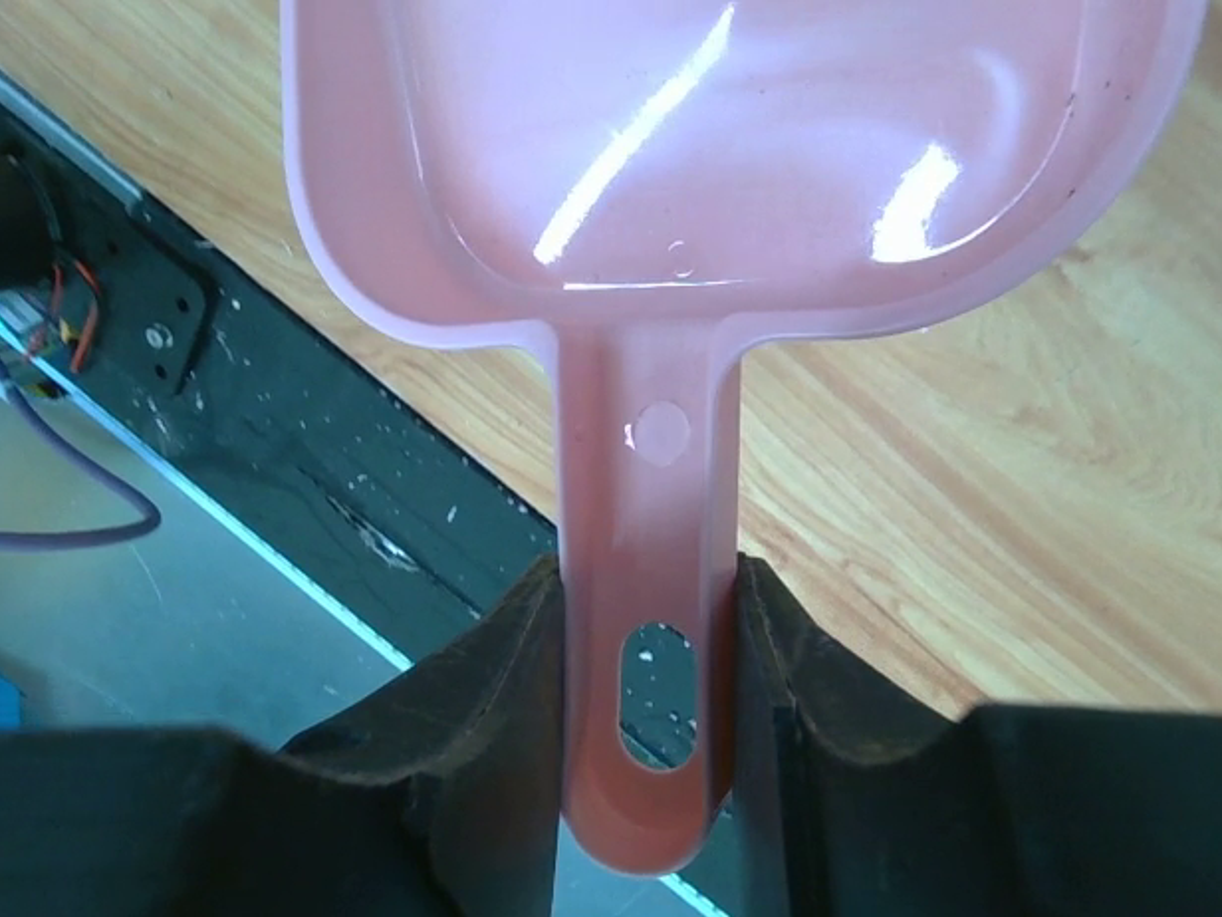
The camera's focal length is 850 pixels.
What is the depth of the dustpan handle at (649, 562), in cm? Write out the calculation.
Actual size ≈ 7.9 cm
Edge pixels: (641, 333), (662, 872)
Size in pixels = √((662 - 641)² + (872 - 333)²) = 539 px
Distance from the camera = focal length · actual size / size in pixels = 850 · 7.9 / 539 = 12.5 cm
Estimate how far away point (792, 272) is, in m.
0.130
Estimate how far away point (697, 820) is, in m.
0.127
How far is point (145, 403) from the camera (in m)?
0.409
